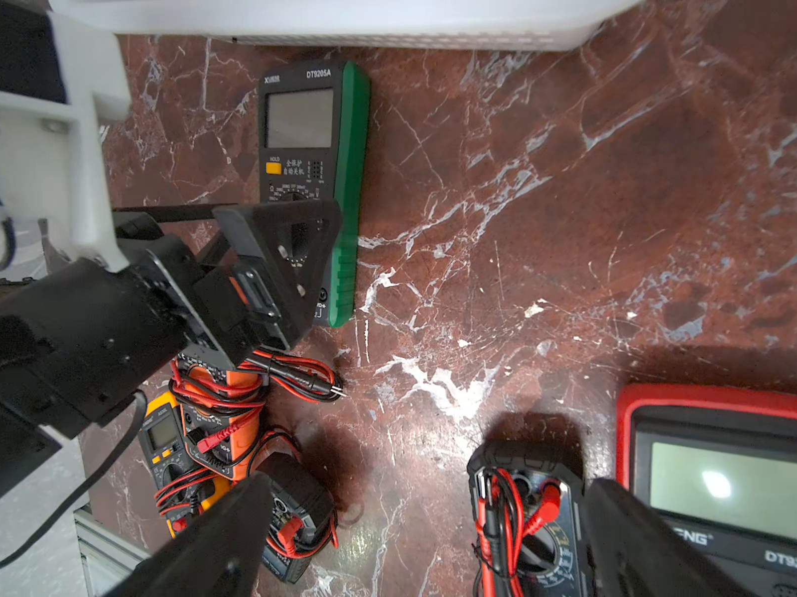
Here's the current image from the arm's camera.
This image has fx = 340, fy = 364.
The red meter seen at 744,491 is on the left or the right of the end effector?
right
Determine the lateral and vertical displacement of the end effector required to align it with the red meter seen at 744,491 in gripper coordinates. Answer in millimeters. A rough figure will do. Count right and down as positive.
[138, 46]
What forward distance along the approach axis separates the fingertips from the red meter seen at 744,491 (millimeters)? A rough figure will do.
34
